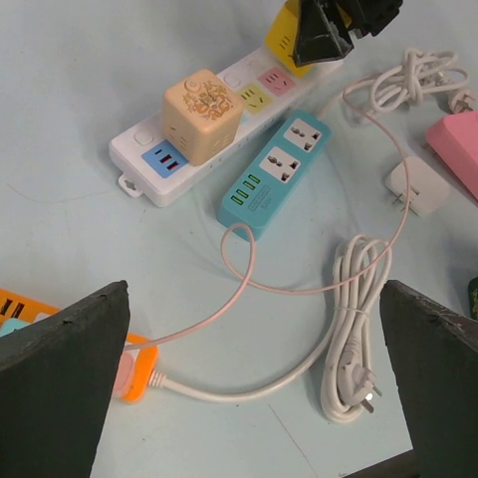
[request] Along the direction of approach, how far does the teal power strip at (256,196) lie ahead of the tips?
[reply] 218 millimeters.
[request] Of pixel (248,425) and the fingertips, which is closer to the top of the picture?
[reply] The fingertips.
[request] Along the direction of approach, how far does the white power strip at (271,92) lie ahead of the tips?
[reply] 352 millimeters.
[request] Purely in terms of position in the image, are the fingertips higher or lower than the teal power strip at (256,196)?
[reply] Lower.
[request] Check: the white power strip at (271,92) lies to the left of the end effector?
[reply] Nope.
